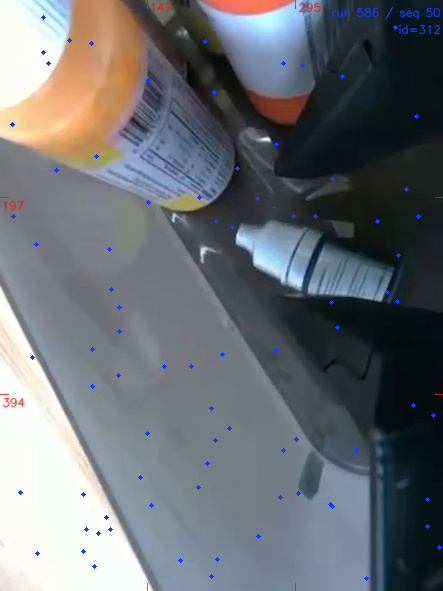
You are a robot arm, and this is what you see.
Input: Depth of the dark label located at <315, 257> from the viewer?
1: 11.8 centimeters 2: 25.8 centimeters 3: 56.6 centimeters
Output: 1
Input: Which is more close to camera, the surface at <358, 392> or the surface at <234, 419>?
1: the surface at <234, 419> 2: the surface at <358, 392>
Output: 2
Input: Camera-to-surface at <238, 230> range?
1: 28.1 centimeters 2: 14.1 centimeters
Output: 2
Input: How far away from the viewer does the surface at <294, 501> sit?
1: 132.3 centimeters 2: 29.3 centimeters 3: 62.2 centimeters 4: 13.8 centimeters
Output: 4
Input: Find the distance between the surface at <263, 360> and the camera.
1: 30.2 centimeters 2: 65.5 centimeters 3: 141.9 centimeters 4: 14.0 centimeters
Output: 4
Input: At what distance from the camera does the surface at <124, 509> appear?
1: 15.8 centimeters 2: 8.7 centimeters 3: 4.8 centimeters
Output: 1
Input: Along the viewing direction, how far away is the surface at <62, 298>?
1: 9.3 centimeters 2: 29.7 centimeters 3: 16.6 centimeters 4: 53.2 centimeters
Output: 3
